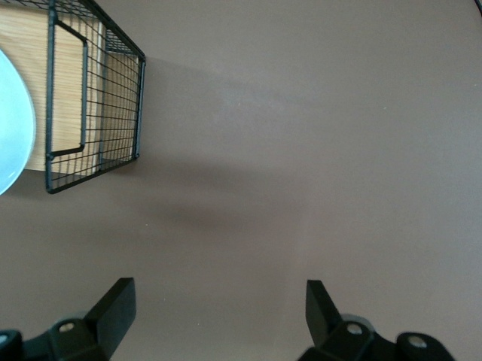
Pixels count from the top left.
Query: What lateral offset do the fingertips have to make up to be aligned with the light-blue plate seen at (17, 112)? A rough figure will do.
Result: 205 millimeters left
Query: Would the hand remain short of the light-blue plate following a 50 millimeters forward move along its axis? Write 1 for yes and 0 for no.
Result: 1
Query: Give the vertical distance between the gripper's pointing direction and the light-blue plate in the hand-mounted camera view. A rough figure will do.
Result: 112 millimeters up
